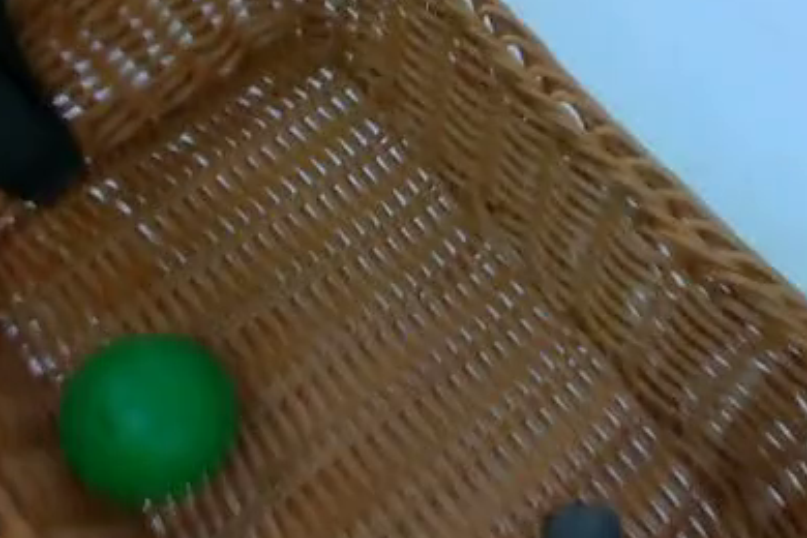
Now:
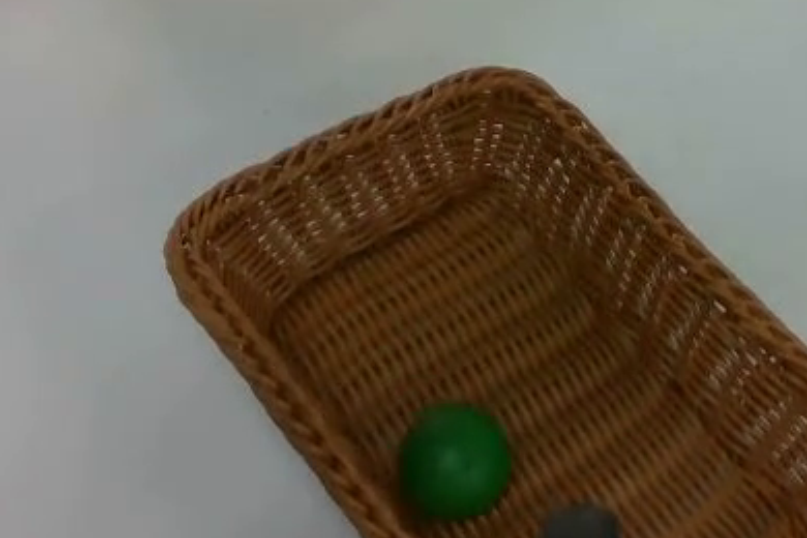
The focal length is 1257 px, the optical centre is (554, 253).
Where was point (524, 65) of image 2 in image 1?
hidden
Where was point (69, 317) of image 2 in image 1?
hidden
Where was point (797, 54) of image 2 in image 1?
out of view
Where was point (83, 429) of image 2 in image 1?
out of view
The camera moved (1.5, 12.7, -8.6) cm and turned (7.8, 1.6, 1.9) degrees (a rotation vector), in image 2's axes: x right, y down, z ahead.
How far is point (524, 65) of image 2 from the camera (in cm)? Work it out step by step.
Same point in image 1: hidden, so can't triangulate
Depth ~ 68.5 cm
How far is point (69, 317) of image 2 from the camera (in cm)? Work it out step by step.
Same point in image 1: hidden, so can't triangulate
Depth ~ 55.6 cm
